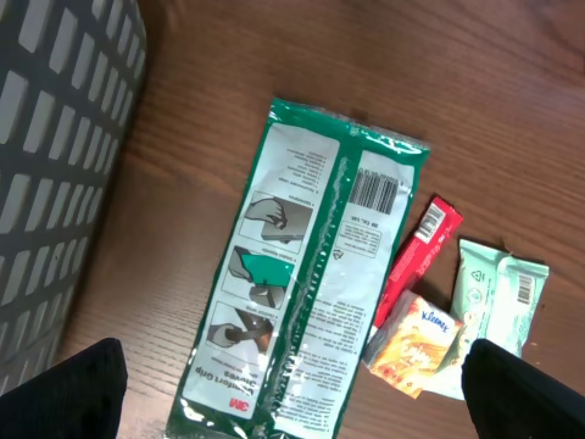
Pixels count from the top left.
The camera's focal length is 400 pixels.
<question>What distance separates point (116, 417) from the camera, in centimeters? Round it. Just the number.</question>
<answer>9</answer>
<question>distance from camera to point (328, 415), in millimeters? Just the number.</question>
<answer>325</answer>
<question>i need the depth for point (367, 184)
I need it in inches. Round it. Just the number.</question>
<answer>13</answer>
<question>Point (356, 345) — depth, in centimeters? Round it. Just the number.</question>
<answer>32</answer>
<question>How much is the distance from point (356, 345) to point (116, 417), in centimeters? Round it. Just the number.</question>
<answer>26</answer>
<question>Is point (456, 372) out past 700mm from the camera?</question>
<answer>nope</answer>
